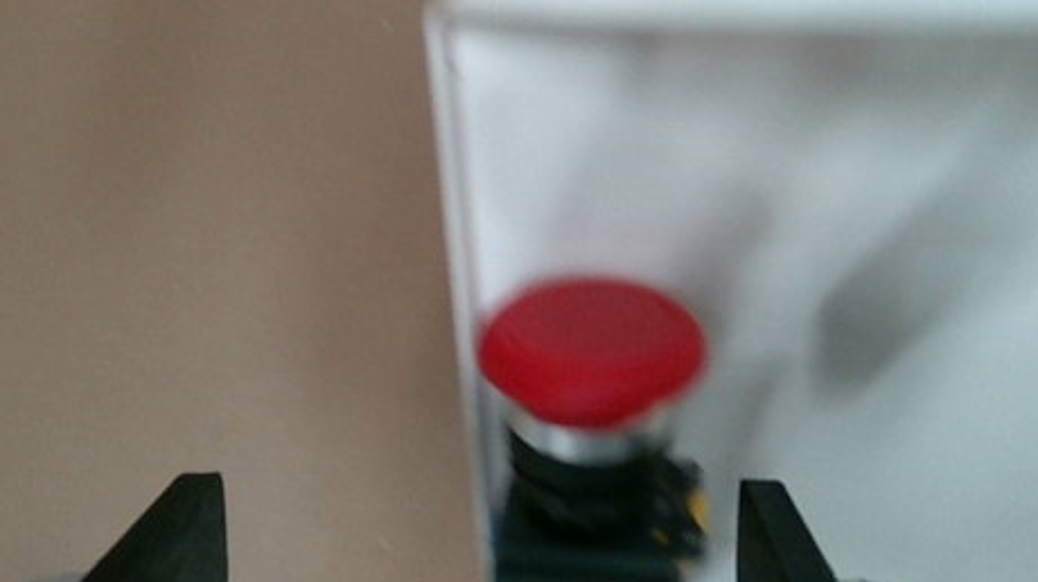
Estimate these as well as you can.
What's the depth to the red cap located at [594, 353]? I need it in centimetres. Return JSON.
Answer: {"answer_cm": 18.2}
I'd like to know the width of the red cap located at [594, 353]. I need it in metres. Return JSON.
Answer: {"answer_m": 0.050}
